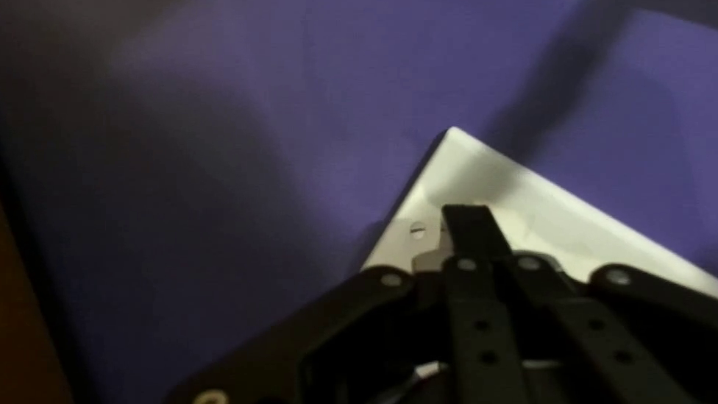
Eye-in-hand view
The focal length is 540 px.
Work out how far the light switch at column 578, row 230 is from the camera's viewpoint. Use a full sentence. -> The depth of the light switch at column 578, row 230 is 6.3in.
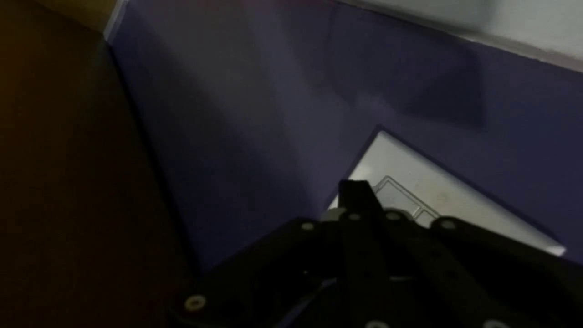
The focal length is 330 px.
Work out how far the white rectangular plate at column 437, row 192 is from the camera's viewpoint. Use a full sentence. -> The depth of the white rectangular plate at column 437, row 192 is 7.6in.
